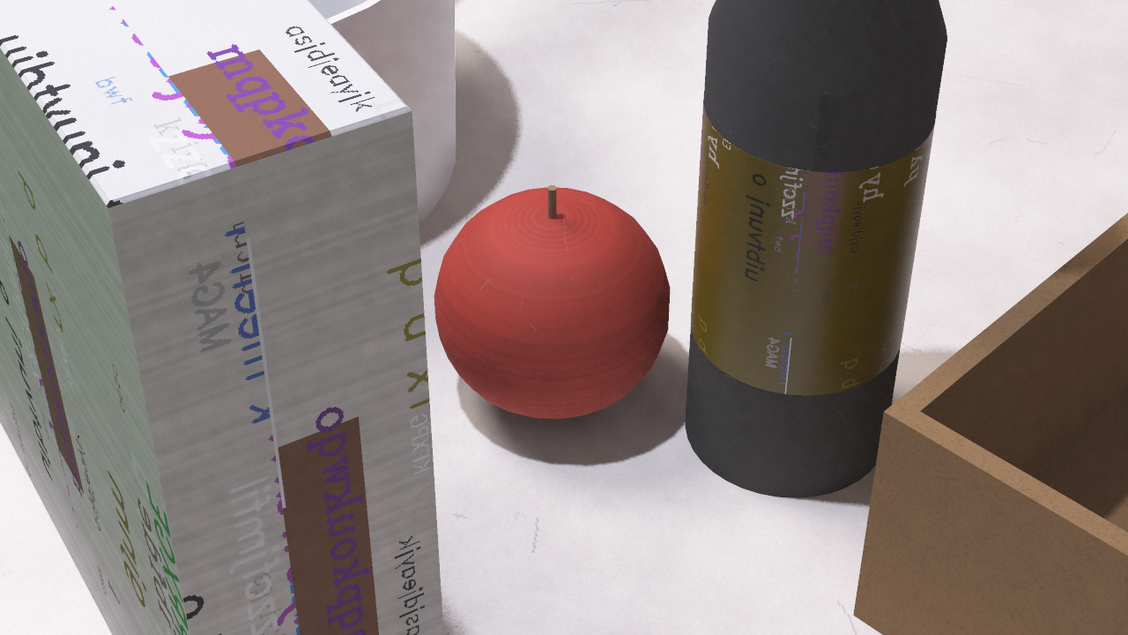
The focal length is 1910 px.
**Question:** Can you tell how much farther the camera is from pixel [947, 127] than from pixel [836, 256] (m)?
**Answer:** 0.20 meters

**Question:** Is pixel [983, 86] nearer to the camera than pixel [746, 355], or the other way round?
**Answer:** pixel [746, 355]

**Question:** What's the distance to pixel [941, 69] from the camera position (m)?
**Answer:** 0.48 meters

**Question:** Hey, which is nearer the camera, pixel [1054, 606] or pixel [954, 145]?
**Answer:** pixel [1054, 606]

